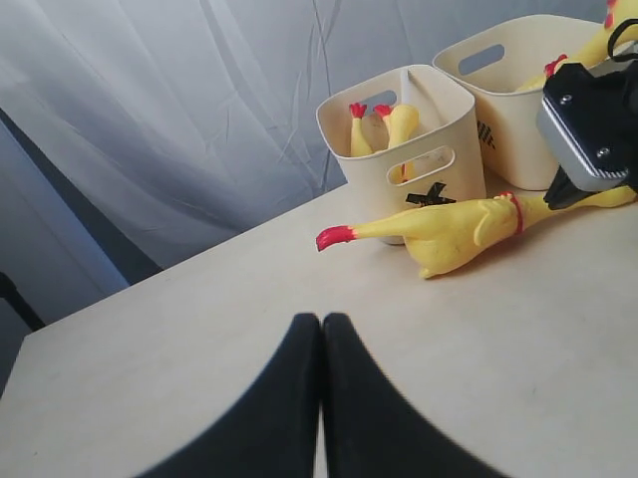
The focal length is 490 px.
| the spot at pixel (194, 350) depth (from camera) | 620 millimeters |
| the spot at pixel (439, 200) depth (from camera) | 596 millimeters |
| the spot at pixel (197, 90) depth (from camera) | 849 millimeters |
